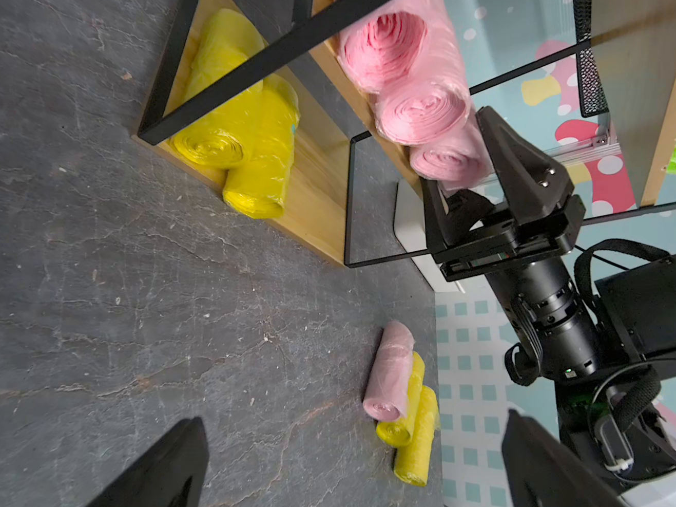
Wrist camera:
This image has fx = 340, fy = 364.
(1) the depth at the pink roll at (384, 404), in centimeters?
Solution: Approximately 44.9 cm.
(2) How wide does the pink roll at (384, 404) measure, in centimeters?
Solution: Approximately 5.4 cm.
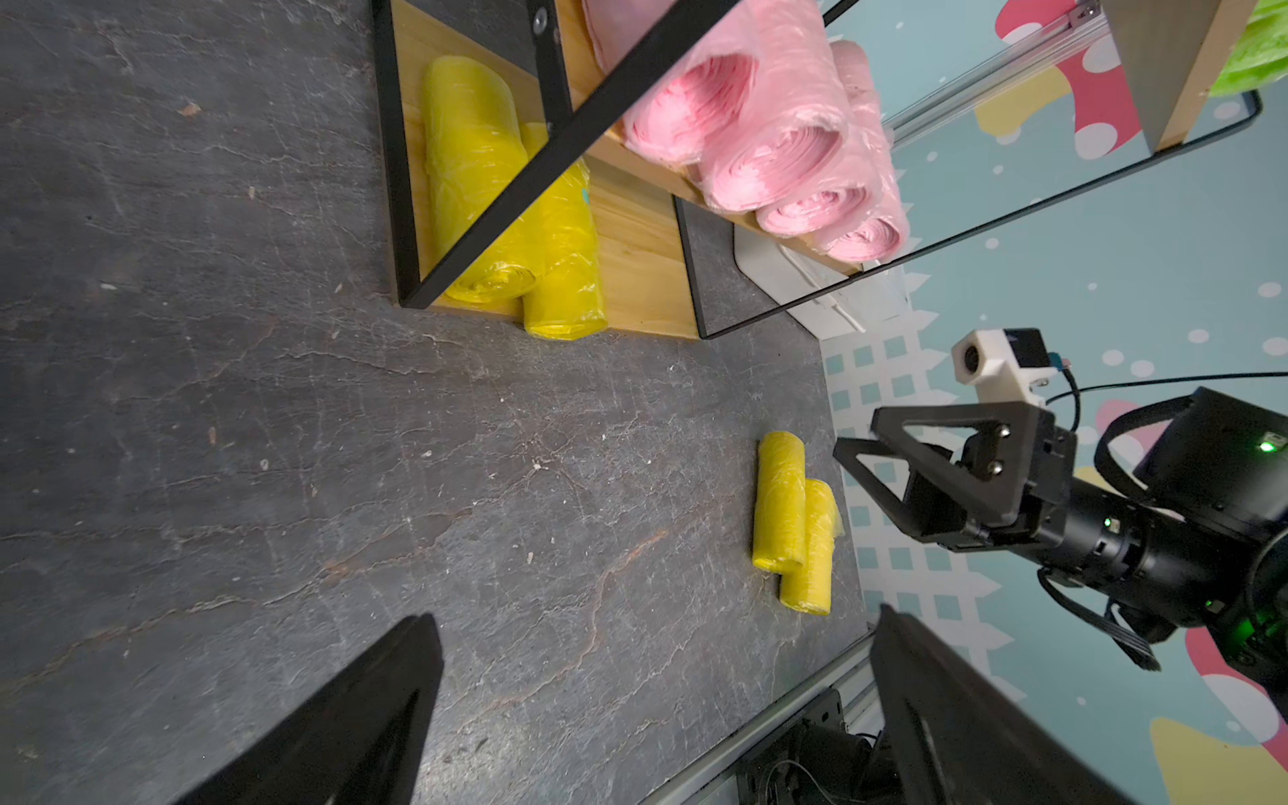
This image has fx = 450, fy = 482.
(3) the depth at the pink roll at (691, 107), in centimeters?
Solution: Approximately 16.9 cm.
(4) How wide does the stray yellow roll at (780, 481) measure, in centimeters?
Solution: Approximately 4.8 cm.
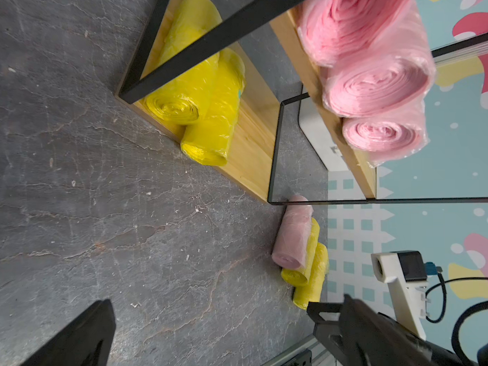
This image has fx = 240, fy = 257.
(5) the depth at the stray yellow roll at (308, 293), in centimeters?
Solution: Approximately 45.6 cm.
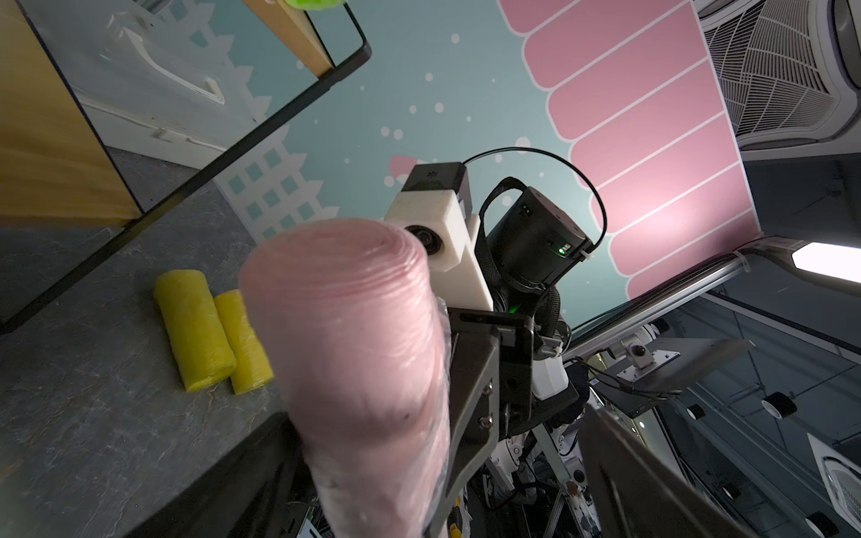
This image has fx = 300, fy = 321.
(6) the depth at the yellow roll at (204, 359), in centimeters?
Solution: Approximately 33.6 cm.
